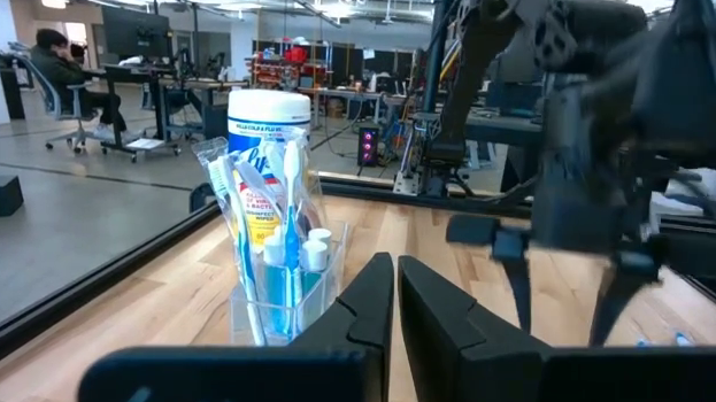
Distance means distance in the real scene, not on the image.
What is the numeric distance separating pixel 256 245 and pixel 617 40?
31.0 cm

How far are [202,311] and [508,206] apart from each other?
0.59 metres

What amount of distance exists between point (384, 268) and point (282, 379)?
0.06 meters

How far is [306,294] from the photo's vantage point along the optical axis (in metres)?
0.31

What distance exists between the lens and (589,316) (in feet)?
1.37

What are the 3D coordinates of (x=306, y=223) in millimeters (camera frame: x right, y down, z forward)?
(-49, 21, 350)

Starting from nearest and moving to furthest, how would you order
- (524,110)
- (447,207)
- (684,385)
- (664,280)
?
(684,385), (664,280), (447,207), (524,110)

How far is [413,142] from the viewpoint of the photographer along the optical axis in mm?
719

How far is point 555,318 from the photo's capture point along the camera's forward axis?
406 millimetres

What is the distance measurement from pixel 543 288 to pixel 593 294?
0.07 meters

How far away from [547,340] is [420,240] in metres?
0.24

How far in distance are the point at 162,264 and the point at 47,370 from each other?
0.519 feet

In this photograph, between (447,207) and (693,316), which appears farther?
(447,207)

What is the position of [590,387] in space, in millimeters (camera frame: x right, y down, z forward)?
(23, 18, 36)

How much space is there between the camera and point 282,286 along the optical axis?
1.038ft

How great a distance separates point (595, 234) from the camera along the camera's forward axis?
0.23m

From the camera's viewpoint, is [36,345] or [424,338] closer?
[424,338]

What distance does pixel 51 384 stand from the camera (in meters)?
0.27

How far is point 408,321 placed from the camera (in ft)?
0.30

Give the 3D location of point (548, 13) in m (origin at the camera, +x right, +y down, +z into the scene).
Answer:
(0.140, -0.138, 0.272)

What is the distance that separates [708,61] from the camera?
0.616 feet

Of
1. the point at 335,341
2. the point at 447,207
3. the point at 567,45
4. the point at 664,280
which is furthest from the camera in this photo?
the point at 447,207

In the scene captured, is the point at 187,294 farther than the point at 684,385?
Yes
